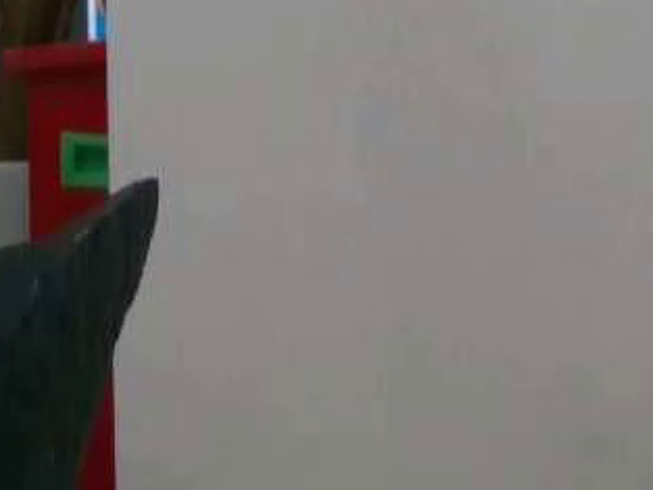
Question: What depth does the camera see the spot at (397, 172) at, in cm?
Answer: 45.0

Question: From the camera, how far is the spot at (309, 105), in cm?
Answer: 45.8

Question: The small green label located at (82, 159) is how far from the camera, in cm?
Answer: 65.7

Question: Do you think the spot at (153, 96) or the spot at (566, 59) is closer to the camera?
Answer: spot at (566, 59)

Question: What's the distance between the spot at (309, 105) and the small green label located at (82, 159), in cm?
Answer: 29.7

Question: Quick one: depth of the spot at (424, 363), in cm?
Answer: 46.1

